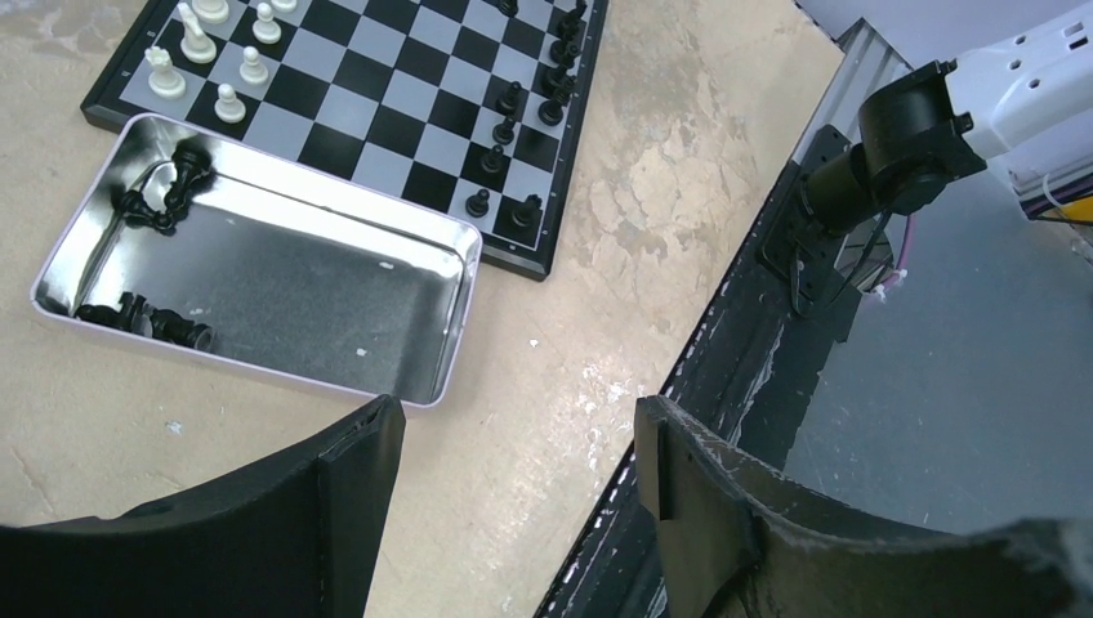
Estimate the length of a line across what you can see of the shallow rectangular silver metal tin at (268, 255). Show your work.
Physical span ≈ 12.0 cm
Edges: (229, 366), (300, 167)
Span in the image = √((300 - 229)² + (366 - 167)²) = 211 px
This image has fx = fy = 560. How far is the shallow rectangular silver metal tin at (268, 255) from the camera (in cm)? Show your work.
Distance = focal length · physical span / span in the image = 560 · 12.0 / 211 = 31.8 cm
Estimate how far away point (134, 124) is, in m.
0.28
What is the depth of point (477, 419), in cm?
35.1
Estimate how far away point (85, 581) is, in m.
0.05
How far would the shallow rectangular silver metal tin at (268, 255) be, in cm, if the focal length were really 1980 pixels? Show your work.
Distance = focal length · physical span / span in the image = 1980 · 12.0 / 211 = 112.6 cm
